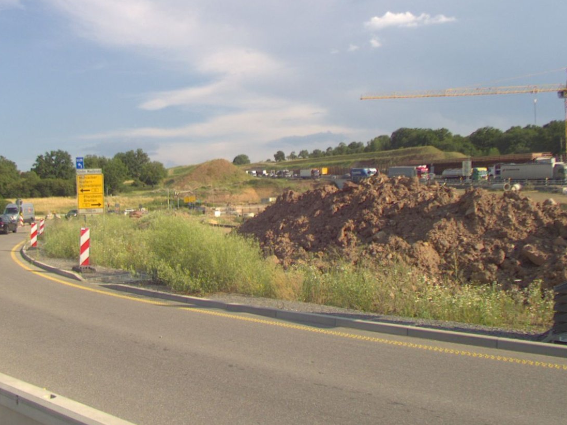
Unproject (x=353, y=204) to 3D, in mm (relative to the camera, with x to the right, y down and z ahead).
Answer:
(2415, -281, 19355)

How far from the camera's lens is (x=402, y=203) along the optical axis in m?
16.5

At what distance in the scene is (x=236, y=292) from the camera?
413 inches

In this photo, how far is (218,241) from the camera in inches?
398

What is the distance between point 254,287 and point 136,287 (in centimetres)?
276

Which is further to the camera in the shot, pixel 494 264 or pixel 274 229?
pixel 274 229

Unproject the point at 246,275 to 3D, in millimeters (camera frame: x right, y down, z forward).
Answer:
(-773, 1250, 10651)

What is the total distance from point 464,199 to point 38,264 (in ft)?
41.6

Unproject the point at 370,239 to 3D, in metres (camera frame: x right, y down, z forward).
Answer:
(2.44, 0.77, 15.73)

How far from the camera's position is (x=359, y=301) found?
927 centimetres

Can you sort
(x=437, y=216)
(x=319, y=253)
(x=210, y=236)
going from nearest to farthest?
1. (x=210, y=236)
2. (x=437, y=216)
3. (x=319, y=253)

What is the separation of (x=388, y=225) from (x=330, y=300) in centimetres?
628

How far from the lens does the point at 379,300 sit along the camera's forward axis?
9555mm

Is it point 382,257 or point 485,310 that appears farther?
point 382,257

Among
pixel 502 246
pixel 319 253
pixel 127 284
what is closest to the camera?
pixel 127 284

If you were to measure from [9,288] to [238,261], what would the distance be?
208 inches

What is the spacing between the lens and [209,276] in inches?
383

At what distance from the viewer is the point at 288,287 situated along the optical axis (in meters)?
9.61

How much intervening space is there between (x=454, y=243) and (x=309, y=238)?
7.19 meters

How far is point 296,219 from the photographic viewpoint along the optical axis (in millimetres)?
21469

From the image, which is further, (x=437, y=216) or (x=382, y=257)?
(x=437, y=216)

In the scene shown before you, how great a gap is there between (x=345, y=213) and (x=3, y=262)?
41.6ft

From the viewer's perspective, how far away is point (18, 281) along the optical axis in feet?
39.3
